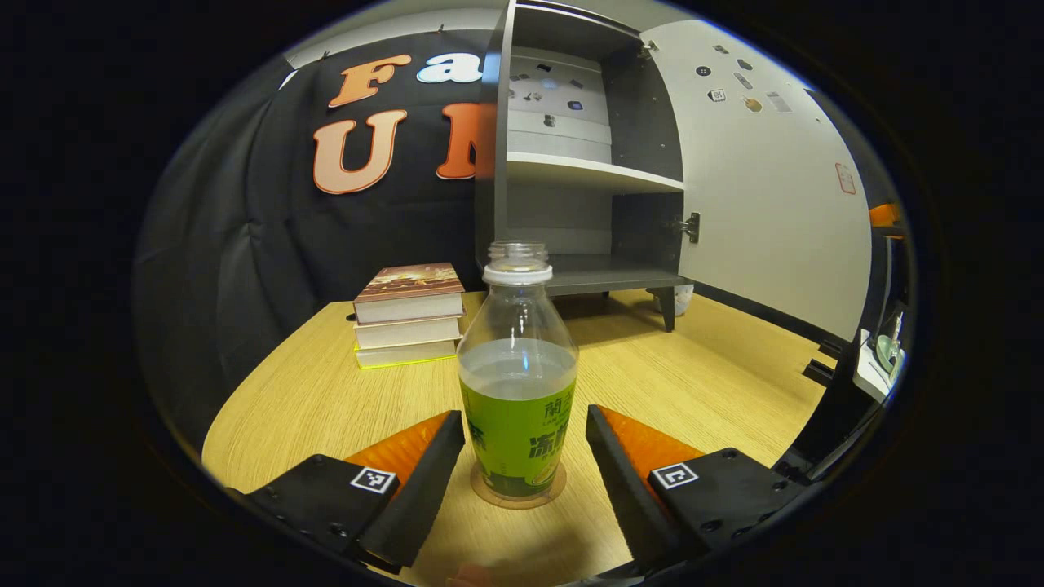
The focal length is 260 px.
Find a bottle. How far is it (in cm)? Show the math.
Position in the image: (516, 349)
Endpoints: (459, 370), (576, 370)
Apparent span = 576 - 459 = 117 px
True span ≈ 5.3 cm
Depth = focal length * true span / apparent span = 260 * 5.3 / 117 = 11.8 cm
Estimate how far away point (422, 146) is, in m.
0.610
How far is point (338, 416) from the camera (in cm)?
22.5
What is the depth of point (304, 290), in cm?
69.4
